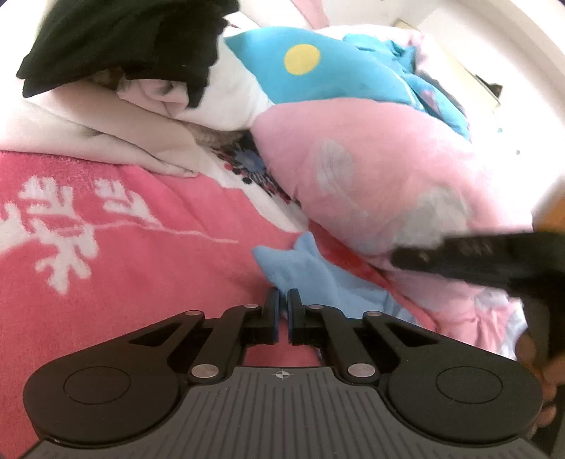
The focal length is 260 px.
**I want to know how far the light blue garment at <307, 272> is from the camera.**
17.6 centimeters

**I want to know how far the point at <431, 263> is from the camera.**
16.2 centimeters

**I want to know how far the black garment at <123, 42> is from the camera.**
8.3 centimeters

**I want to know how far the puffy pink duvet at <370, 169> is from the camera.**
23.9 centimeters

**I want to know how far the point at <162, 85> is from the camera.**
14.0 centimeters

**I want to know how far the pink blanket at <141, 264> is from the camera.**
12.2 centimeters

